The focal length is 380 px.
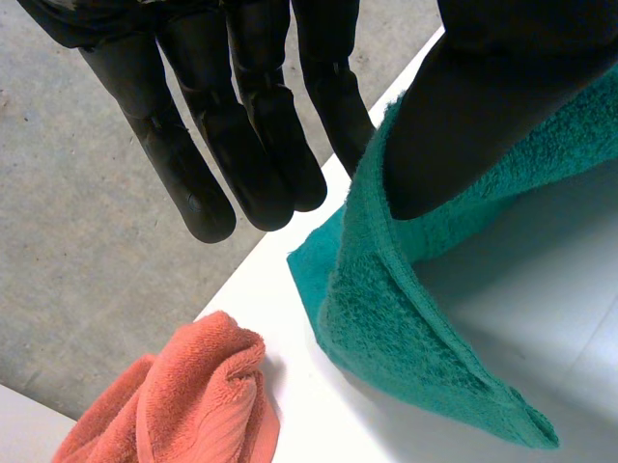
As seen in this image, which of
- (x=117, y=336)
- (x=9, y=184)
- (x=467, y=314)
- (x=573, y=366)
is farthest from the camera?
(x=117, y=336)

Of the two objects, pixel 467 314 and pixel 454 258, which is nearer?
pixel 467 314

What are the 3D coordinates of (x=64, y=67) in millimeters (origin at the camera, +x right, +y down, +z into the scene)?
(-351, -240, 536)

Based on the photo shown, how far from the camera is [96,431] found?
379 millimetres

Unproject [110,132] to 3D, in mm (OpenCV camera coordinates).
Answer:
(-300, -154, 567)

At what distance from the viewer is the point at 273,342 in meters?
0.38

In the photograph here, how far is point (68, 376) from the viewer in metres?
0.59

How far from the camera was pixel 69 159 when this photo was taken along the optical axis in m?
0.55

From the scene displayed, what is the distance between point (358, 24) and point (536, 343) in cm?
66.8

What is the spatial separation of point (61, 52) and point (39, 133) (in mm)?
119

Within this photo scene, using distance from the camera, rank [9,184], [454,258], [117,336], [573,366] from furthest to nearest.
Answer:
[117,336] → [9,184] → [454,258] → [573,366]

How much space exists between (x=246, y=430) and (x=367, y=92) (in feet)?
2.04

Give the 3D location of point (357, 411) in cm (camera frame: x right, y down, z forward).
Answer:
(3.0, 11.1, 23.6)

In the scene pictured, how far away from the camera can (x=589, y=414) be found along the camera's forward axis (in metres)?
0.15

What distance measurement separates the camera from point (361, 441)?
220 mm

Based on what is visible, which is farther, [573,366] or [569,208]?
[569,208]

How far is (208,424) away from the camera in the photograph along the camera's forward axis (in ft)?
0.81

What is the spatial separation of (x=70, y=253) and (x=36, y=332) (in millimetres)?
129

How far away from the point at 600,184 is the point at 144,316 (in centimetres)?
61.5

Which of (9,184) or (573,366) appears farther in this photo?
(9,184)

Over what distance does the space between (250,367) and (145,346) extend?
41.8cm

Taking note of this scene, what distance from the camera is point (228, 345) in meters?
0.28

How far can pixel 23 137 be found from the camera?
52.9 cm
